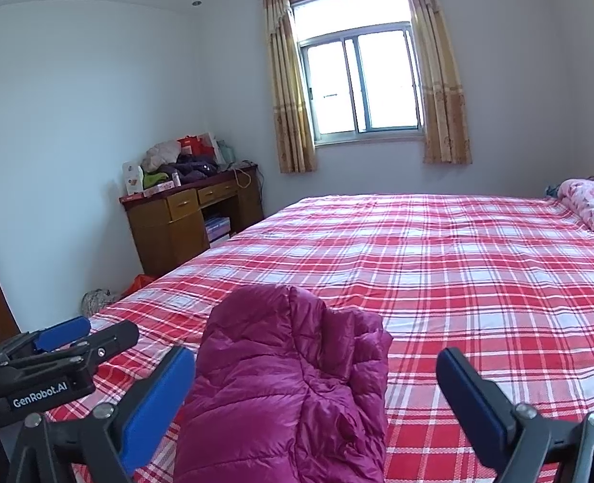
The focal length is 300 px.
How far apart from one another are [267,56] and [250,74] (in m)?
0.286

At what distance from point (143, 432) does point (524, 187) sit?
2435 millimetres

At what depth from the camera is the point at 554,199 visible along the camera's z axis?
989 mm

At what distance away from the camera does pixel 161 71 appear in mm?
2231

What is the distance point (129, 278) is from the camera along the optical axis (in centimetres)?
211.4

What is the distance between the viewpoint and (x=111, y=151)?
6.311ft

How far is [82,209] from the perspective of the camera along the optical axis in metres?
1.755

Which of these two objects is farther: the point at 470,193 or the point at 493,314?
the point at 470,193

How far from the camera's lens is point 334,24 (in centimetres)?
205.3

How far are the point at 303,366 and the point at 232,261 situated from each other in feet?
1.966

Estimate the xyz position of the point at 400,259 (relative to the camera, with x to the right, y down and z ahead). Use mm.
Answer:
(255, 42, 701)

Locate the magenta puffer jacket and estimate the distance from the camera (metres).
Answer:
(288, 412), 0.233 metres

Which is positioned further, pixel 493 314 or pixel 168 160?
pixel 168 160

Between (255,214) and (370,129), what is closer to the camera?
(370,129)

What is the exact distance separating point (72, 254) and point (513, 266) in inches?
95.25

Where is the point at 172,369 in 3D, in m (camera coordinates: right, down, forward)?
(-0.048, 0.047, 0.096)

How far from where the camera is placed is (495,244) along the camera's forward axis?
0.688m

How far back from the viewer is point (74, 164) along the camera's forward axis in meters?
1.666
